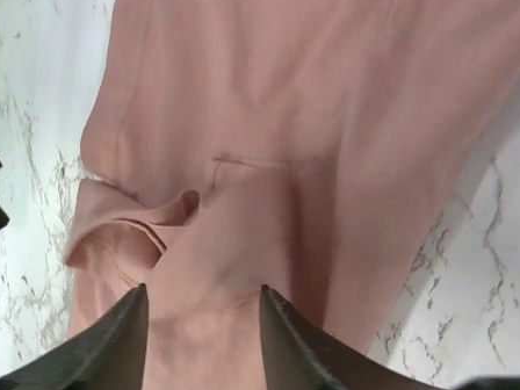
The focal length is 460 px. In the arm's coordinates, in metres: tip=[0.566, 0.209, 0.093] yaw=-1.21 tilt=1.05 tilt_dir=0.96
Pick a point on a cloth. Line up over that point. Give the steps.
Cloth: at (293, 109)
Spot straight below the gripper: (282, 281)
Offset right in the picture ~ -0.014 m, ignoring height (the point only appears right of the landing spot because of the viewpoint)
Offset up in the picture ~ 0.074 m
Picture right, in the arm's axes = (cos(yaw), sin(yaw)) = (cos(-1.21), sin(-1.21)) = (0.353, -0.936)
Picture up, in the arm's axes = (-sin(yaw), cos(yaw)) = (0.936, 0.353)
Move = offset right * picture right + offset up * picture up = -0.014 * (0.353, -0.936) + 0.074 * (0.936, 0.353) = (0.064, 0.039) m
Goal = tip + move = (0.566, 0.209) + (0.064, 0.039) = (0.630, 0.248) m
Distance to move = sqrt(0.064**2 + 0.039**2) = 0.075 m
Lined up before moving (within 0.02 m)? 0.075 >= 0.02, so no
